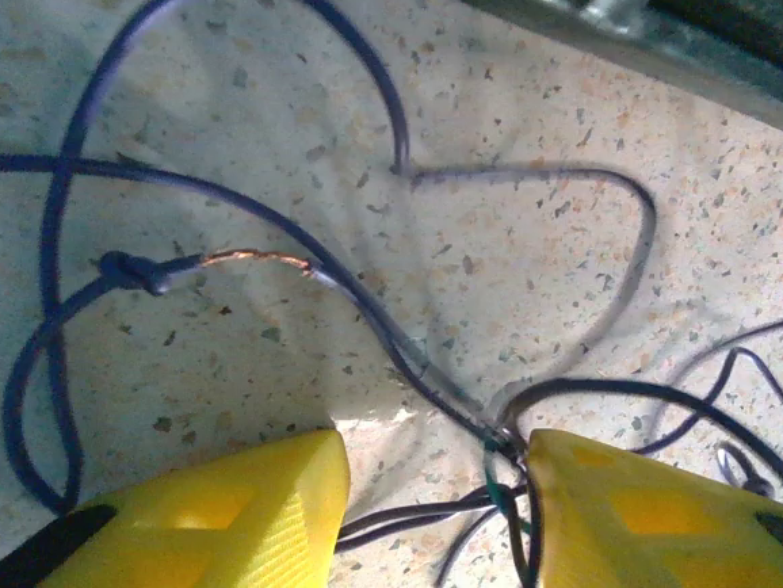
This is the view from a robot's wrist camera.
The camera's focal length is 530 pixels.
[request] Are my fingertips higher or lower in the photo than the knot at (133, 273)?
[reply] lower
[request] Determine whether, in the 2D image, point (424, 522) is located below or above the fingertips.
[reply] below
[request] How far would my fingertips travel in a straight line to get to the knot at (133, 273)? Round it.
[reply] 2 in
